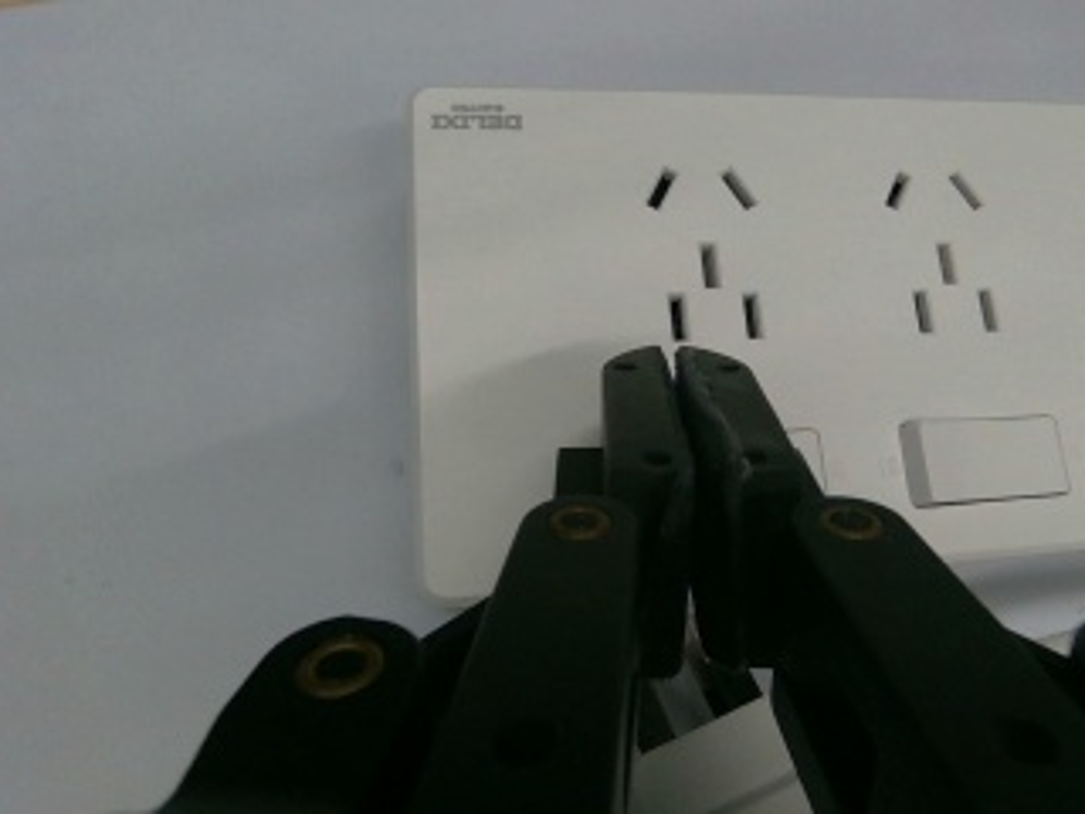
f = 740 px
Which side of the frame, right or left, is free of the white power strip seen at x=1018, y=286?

Left.

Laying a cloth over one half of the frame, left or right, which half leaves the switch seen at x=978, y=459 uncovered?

Left.

